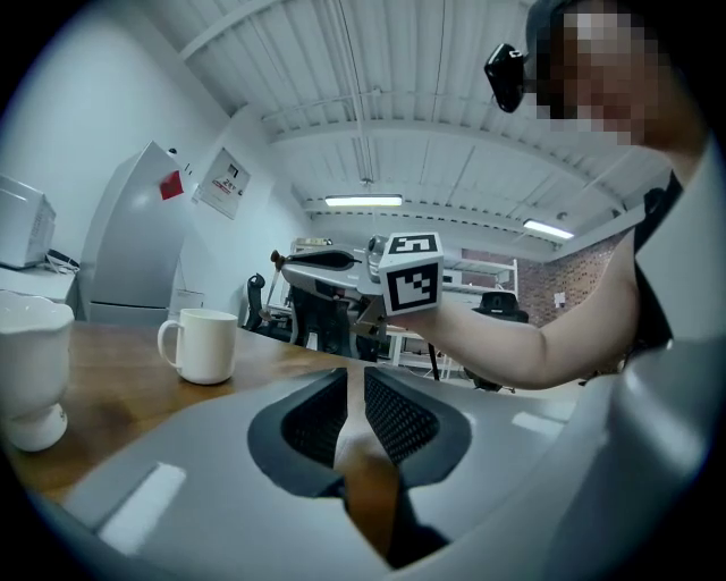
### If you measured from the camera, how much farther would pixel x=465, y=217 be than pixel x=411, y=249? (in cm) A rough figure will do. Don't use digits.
Two hundred sixty-three centimetres.

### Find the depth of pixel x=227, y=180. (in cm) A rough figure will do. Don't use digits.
One hundred twenty-three centimetres.

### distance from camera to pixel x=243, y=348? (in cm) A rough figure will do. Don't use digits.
Thirty-three centimetres.

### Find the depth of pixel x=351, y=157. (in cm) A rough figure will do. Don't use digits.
Two hundred five centimetres.

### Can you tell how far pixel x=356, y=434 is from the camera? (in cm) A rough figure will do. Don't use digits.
Fourteen centimetres.

